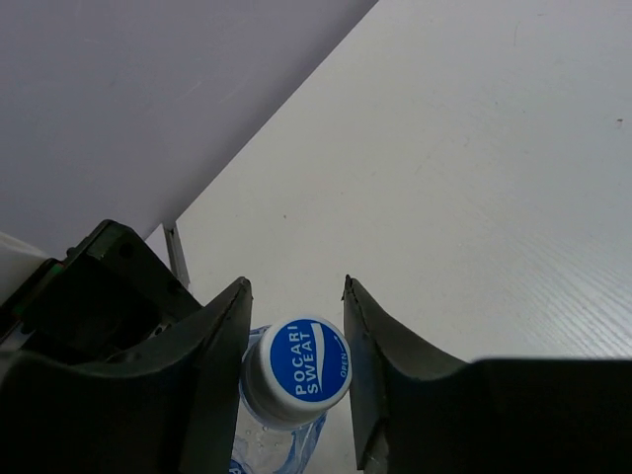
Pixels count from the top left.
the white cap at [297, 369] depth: 11.2 cm
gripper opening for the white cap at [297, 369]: 3.5 cm
